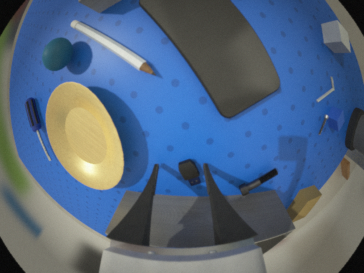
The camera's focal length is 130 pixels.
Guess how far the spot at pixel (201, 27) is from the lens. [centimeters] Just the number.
7.6
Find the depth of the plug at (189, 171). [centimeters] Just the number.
13.0
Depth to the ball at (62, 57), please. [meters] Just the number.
0.073
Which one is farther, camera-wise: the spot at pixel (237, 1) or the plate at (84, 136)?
plate at (84, 136)
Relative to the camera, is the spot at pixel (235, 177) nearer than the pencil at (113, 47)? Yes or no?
No
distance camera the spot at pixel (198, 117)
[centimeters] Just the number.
11.5
